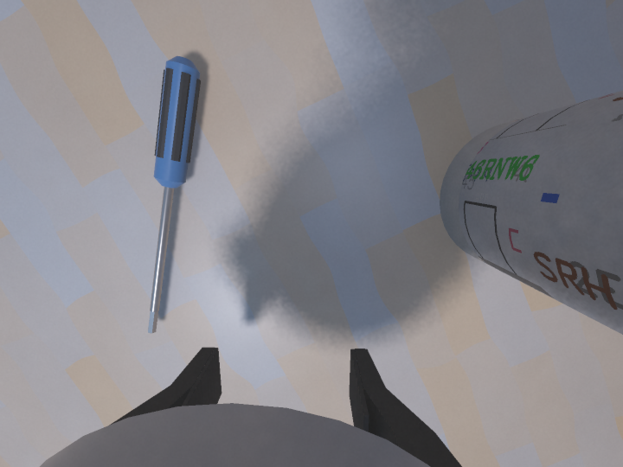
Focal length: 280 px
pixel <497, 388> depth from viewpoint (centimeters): 12.7
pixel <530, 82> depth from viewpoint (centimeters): 10.1
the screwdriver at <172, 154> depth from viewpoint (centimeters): 9.7
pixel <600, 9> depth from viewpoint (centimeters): 9.6
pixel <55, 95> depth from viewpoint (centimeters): 10.4
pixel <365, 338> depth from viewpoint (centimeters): 12.2
